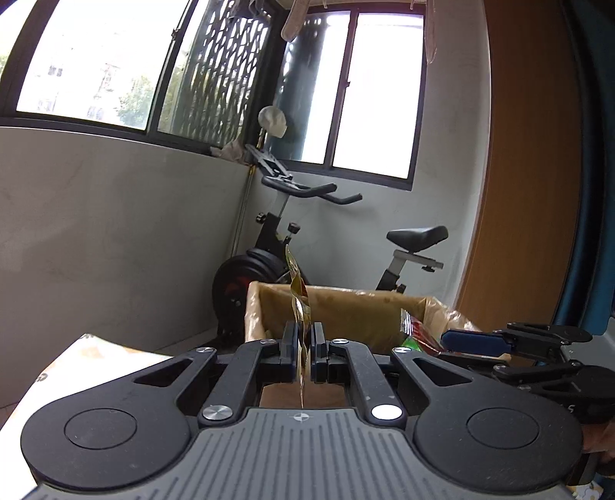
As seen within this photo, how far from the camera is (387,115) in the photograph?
1.43 meters

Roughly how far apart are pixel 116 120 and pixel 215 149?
599 mm

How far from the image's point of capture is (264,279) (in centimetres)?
131.1

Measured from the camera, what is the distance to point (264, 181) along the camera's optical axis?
1064 mm

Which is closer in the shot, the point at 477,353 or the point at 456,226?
the point at 477,353

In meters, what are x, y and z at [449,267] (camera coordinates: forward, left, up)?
(1.229, -0.660, -0.029)

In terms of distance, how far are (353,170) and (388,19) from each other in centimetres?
112.2

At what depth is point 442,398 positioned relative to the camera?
61 mm

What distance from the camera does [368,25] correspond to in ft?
4.55

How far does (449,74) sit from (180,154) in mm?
1400

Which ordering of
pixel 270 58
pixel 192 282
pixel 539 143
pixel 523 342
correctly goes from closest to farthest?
pixel 523 342 < pixel 539 143 < pixel 192 282 < pixel 270 58

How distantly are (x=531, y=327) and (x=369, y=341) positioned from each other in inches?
10.63

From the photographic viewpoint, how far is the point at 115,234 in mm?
957

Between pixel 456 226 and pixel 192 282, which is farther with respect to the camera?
pixel 192 282

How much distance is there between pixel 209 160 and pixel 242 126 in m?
0.55

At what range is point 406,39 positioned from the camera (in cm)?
130.0

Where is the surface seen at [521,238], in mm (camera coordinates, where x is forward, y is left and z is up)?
(610, -569, 61)

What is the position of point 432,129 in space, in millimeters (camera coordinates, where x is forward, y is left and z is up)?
(1212, -616, 649)

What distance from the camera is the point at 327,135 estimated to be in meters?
1.60

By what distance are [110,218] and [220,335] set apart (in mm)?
865

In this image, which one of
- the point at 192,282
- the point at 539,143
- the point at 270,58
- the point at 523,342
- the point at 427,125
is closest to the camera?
the point at 523,342

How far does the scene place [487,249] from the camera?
656mm

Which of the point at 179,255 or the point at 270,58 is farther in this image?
the point at 270,58
